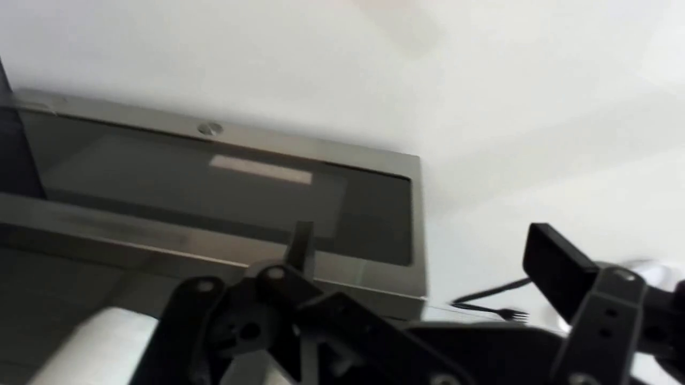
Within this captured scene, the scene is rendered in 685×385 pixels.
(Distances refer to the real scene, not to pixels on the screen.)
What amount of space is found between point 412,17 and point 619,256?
0.507 m

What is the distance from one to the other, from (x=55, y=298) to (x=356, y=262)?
0.308 m

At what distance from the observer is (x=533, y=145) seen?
1.846 ft

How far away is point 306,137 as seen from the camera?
1.958ft

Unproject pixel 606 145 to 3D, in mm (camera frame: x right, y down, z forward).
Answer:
(364, -69, 548)

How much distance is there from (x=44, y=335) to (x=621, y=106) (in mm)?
746

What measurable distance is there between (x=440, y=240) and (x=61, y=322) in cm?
53.4

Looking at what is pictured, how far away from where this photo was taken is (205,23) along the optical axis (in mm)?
538

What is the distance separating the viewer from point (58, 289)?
1.288ft

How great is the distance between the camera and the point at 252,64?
1.835 feet

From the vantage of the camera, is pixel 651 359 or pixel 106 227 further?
pixel 651 359

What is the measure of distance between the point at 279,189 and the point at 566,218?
45.5 cm

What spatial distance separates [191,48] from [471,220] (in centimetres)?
50.3

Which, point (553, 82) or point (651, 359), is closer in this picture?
point (553, 82)

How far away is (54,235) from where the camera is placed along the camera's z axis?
35.4 cm

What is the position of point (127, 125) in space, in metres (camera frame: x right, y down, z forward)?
(-0.301, -0.095, 0.544)

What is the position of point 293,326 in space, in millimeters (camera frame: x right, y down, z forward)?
(-13, 34, 100)

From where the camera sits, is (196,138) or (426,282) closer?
(426,282)

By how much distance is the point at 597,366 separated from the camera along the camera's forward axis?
0.072 meters

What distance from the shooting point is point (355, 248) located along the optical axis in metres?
0.393

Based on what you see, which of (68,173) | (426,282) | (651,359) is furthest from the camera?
(651,359)

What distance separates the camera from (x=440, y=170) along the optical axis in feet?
1.984

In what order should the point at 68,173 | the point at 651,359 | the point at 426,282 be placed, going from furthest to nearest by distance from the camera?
the point at 651,359 → the point at 68,173 → the point at 426,282
